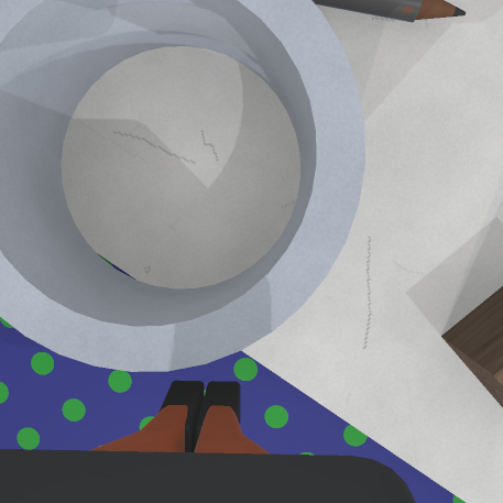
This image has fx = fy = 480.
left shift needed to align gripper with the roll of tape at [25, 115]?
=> Yes
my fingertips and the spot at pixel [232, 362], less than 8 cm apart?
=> Yes
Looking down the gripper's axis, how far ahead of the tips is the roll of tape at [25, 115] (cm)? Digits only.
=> 1.0
